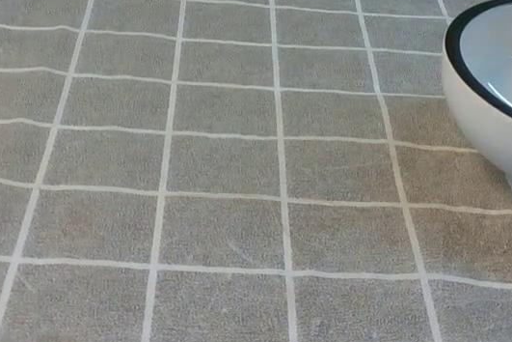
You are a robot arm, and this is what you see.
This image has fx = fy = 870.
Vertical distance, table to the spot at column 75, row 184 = 0.0 cm.
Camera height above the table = 22.6 cm.
